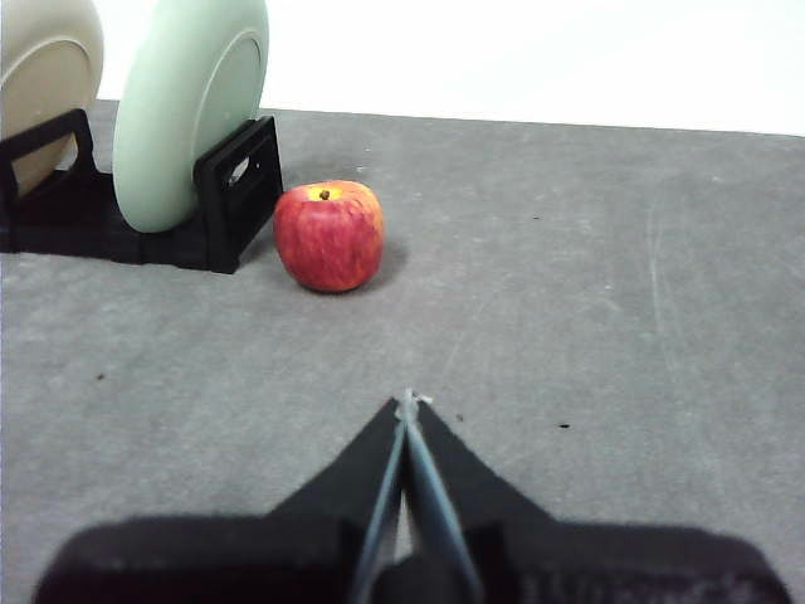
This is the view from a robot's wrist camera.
- Suppose a sheet of paper hides the photo's right half. Would most of the green plate at (190,106) be hidden?
- No
- Suppose the picture is rotated 270 degrees counterclockwise. Is the rack at (233,194) then in the bottom or top half?
- Top
- If this image is rotated 90 degrees counterclockwise, would the apple end up above or below the gripper?
- Below
